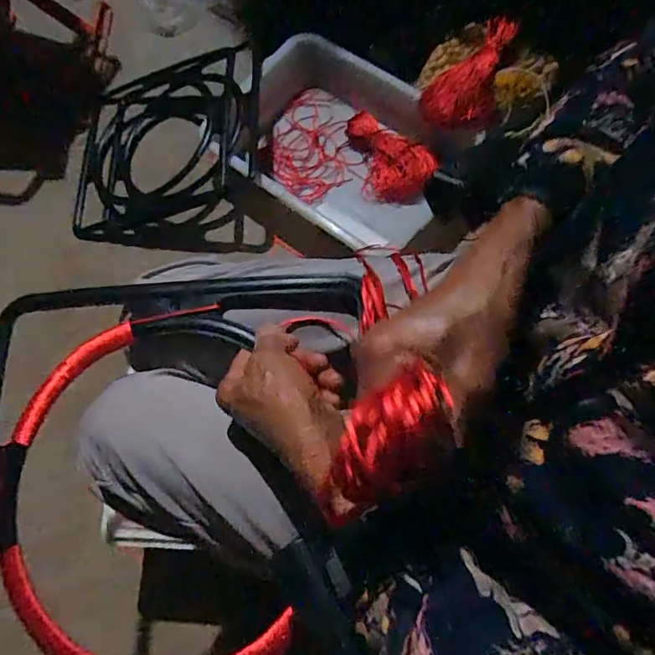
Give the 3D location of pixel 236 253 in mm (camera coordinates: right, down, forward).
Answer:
(-163, -133, 916)

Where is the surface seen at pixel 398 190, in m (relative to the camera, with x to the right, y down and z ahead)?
(0.123, -0.237, 0.886)

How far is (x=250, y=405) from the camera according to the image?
336 millimetres

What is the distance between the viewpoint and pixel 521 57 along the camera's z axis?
2.653 ft

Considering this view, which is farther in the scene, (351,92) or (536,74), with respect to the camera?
(351,92)

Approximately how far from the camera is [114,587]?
711 millimetres

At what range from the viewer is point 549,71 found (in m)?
0.830

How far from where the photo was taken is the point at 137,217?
914 millimetres

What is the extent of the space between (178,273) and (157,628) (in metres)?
0.554

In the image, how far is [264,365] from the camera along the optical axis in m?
0.332

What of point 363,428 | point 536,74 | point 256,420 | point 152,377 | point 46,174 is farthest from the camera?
point 46,174

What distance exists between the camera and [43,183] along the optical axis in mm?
1011

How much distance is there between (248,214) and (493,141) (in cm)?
43.4

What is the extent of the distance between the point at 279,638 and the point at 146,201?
0.772 meters

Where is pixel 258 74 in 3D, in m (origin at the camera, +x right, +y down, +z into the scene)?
(-0.127, -0.467, 0.944)

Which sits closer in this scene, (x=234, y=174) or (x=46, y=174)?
(x=234, y=174)

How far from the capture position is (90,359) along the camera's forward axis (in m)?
0.416

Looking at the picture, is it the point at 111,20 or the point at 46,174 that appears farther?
the point at 111,20

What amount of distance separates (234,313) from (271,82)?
27.60 inches

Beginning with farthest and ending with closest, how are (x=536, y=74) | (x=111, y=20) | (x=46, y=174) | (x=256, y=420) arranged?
(x=111, y=20)
(x=46, y=174)
(x=536, y=74)
(x=256, y=420)

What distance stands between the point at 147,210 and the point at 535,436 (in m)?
0.801

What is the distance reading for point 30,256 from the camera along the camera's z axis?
1032 mm

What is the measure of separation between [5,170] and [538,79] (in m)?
1.004
